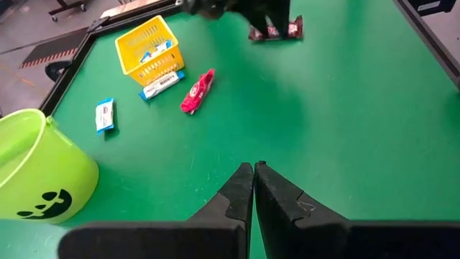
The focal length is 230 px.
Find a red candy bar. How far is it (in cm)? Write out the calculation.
Pixel: (192, 101)
Edge pixels: (185, 112), (212, 69)
Apparent span = √((212 - 185)² + (112 - 69)²) = 51 px
True span ≈ 9.1 cm
Depth = focal length · true span / apparent span = 230 · 9.1 / 51 = 41.0 cm
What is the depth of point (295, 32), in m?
0.410
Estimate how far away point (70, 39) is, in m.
3.109
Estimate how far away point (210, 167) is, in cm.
32.0
